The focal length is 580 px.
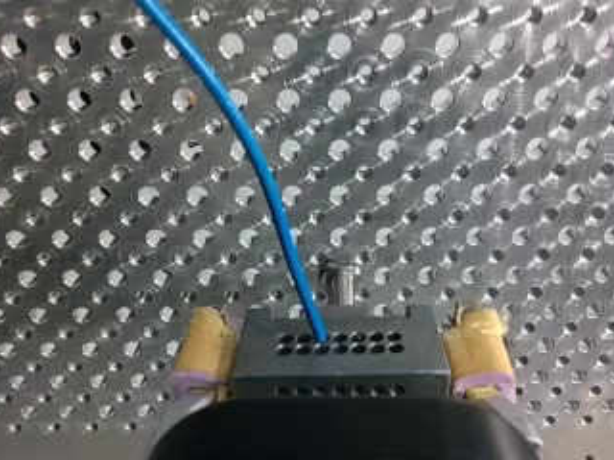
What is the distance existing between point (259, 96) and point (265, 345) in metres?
0.135

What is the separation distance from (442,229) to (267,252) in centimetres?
7.8

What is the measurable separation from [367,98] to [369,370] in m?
0.145

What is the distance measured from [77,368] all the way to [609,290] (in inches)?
10.23

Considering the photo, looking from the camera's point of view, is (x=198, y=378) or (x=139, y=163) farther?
(x=139, y=163)

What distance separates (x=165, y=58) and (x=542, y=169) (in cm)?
15.7

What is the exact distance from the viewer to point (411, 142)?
23.5 centimetres

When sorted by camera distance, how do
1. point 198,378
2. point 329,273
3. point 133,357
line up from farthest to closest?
1. point 133,357
2. point 329,273
3. point 198,378

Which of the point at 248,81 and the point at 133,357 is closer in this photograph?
the point at 248,81

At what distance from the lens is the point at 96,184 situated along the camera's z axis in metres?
0.247

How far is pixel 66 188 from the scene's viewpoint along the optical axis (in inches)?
9.76

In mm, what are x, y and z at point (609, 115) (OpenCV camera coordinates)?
(121, -46, 228)

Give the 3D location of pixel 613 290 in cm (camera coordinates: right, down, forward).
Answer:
(14.3, 2.8, 26.4)

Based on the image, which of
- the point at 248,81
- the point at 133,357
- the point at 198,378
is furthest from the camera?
the point at 133,357

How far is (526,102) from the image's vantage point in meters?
0.227

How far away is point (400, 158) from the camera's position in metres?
0.239

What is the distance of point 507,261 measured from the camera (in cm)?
25.9

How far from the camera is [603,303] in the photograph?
26.7 cm

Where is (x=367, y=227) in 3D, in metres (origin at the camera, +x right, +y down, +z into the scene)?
(0.027, -0.001, 0.253)

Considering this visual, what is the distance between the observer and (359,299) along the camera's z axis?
0.271 meters

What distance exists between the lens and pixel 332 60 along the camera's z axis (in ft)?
0.725

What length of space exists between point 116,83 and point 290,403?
0.577 ft

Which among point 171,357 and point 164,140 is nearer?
point 164,140
